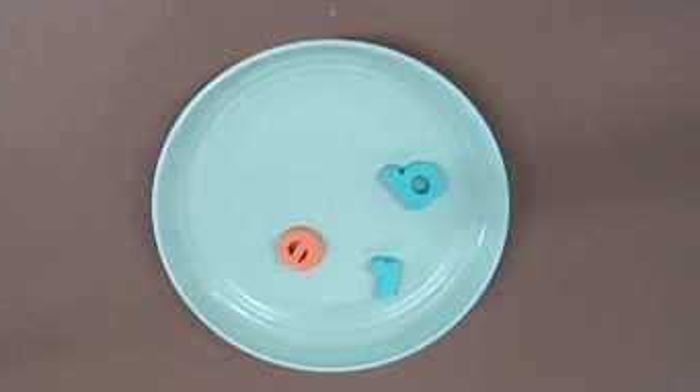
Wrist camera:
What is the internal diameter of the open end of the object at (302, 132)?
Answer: About 18.9 centimetres
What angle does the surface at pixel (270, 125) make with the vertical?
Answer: About 87 degrees
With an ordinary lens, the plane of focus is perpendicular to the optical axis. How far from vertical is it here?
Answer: About 70 degrees
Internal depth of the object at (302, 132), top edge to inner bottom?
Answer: About 2.0 centimetres
